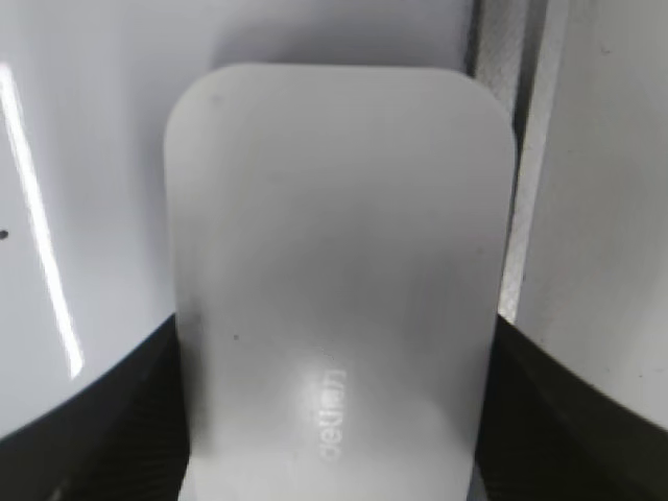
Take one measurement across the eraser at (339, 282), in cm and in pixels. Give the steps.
True size ≈ 5.9 cm
Edge pixels: (176, 282), (499, 282)
Size in pixels = 499 - 176 = 323 px
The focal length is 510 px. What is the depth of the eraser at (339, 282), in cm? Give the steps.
Depth = focal length × true size / size in pixels = 510 × 5.9 / 323 = 9.3 cm
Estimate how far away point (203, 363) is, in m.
0.097
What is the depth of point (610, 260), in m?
0.137
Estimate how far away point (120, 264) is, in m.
0.134
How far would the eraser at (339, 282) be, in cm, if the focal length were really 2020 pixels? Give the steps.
Depth = focal length × true size / size in pixels = 2020 × 5.9 / 323 = 36.9 cm
